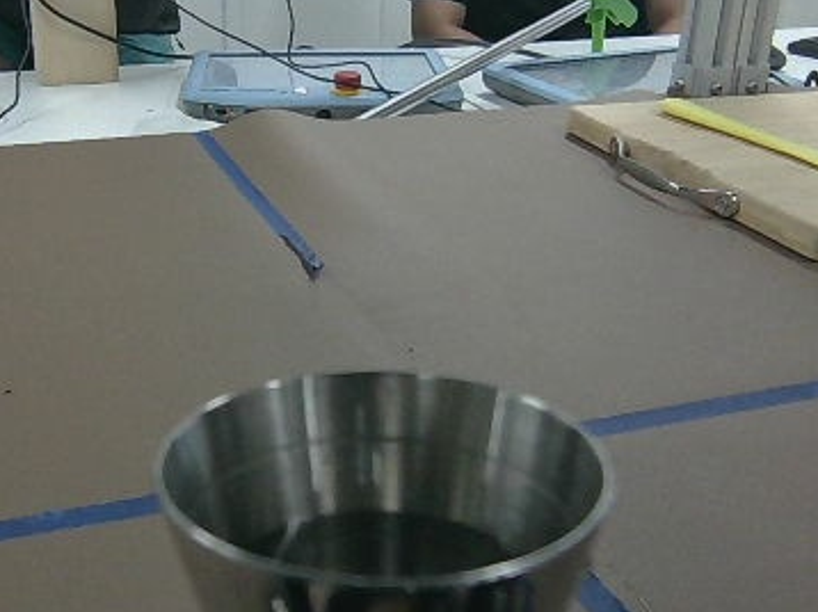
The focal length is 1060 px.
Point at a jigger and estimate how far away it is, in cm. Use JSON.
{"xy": [382, 530], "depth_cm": 19.5}
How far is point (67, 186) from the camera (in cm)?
60.4
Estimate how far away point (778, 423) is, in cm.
37.3
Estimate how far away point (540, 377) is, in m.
0.401
